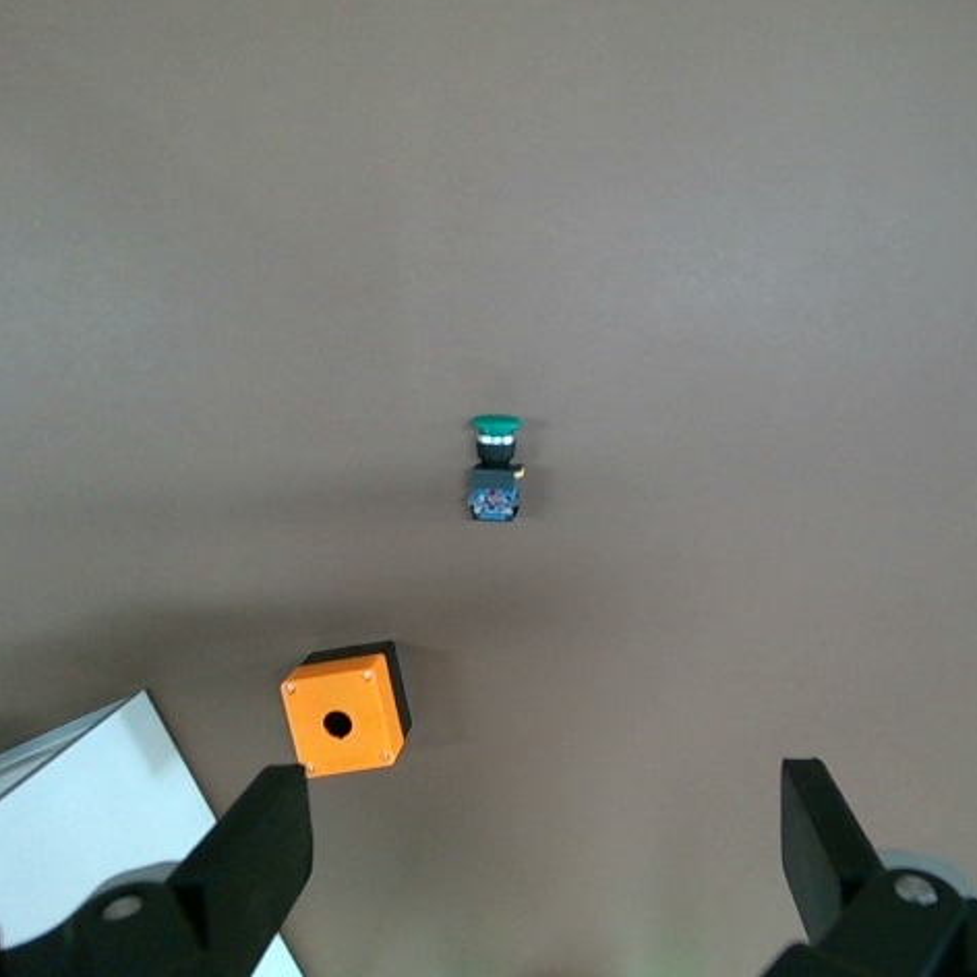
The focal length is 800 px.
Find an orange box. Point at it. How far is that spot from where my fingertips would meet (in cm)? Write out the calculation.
Where the fingertips would meet: at (545, 775), depth ≈ 16.4 cm
Orange box: at (346, 708), depth ≈ 59.8 cm
Ahead = object depth - fingertip depth = 59.8 - 16.4 = 43.4 cm
Right of the fingertips ≈ -17.8 cm
Down from the fingertips ≈ 10.9 cm
Total distance = √(ahead² + right² + down²) = √(43.4² + (-17.8)² + 10.9²) = 48.2 cm
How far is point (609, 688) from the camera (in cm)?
66.2
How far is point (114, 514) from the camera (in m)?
0.638
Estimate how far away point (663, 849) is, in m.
0.686
